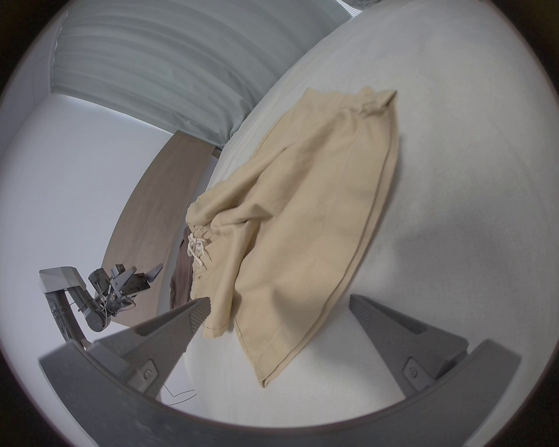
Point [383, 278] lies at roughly 6.7 cm from the camera.
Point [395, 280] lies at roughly 6.2 cm from the camera.
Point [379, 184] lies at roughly 8.2 cm from the camera.
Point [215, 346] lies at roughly 19.0 cm from the camera.
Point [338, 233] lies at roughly 9.7 cm from the camera.
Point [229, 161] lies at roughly 63.2 cm from the camera.
